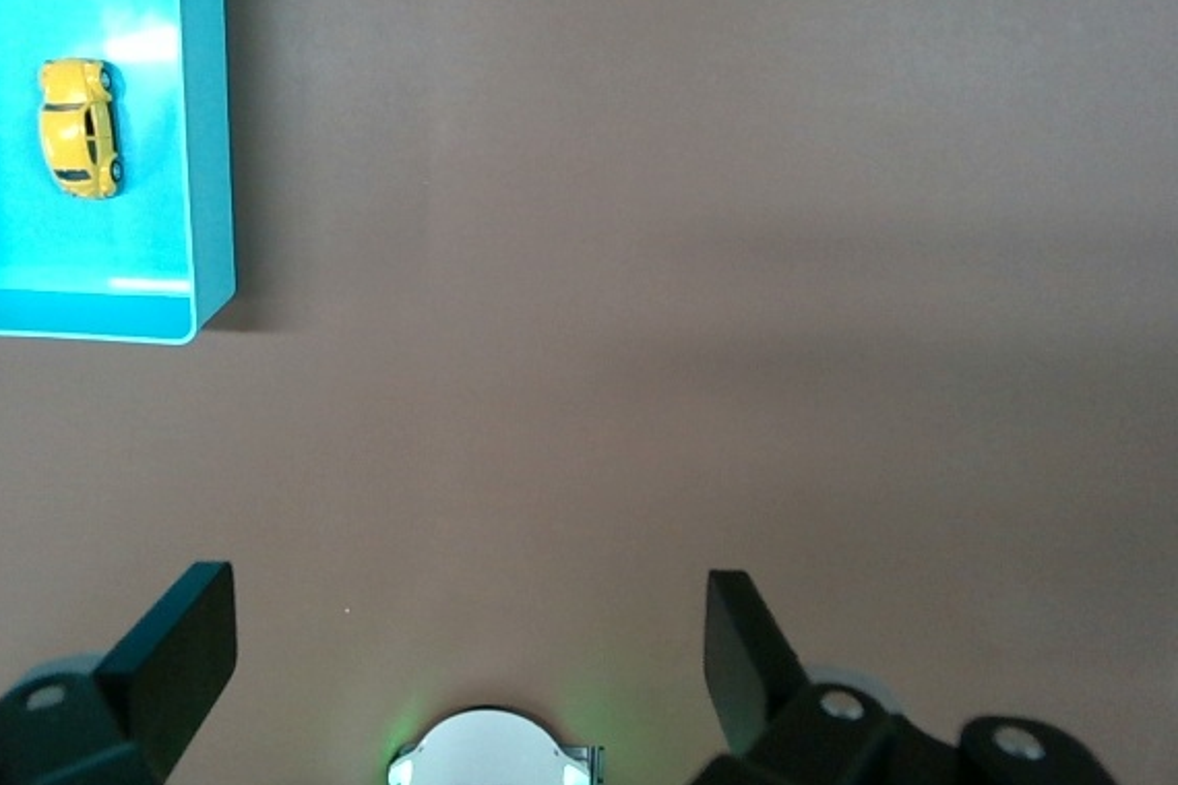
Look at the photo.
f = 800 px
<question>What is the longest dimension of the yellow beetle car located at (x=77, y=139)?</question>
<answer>I'd guess 10.3 centimetres.</answer>
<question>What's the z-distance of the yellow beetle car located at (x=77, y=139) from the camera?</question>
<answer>It's about 59.2 centimetres away.</answer>
